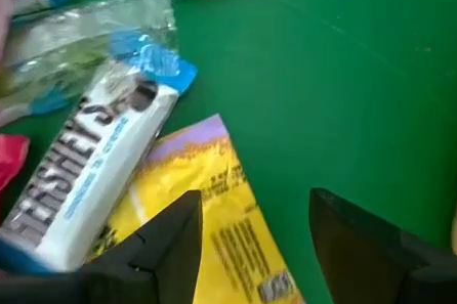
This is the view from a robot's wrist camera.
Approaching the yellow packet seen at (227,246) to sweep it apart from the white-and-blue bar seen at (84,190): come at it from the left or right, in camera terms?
left
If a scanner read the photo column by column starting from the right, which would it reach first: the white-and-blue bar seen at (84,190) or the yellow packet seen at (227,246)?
the yellow packet
